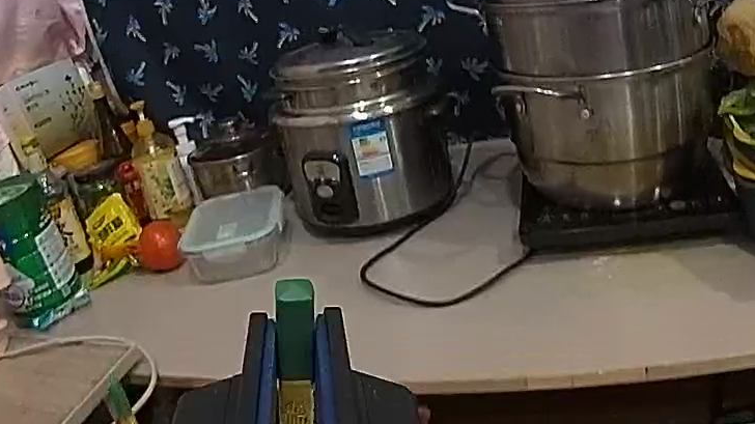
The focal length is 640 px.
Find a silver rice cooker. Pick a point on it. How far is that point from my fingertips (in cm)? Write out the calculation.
Where the fingertips would meet: pixel (303, 352), depth ≈ 12.9 cm
Silver rice cooker: pixel (359, 108), depth ≈ 86.0 cm
Ahead = object depth − fingertip depth = 86.0 − 12.9 = 73.1 cm
Right of the fingertips ≈ 8.1 cm
Down from the fingertips ≈ -12.6 cm
Straight-line distance = √(ahead² + right² + down²) = √(73.1² + 8.1² + (-12.6)²) = 74.6 cm
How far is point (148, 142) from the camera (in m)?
1.13
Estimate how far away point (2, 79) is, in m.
1.14
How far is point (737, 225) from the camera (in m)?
0.66
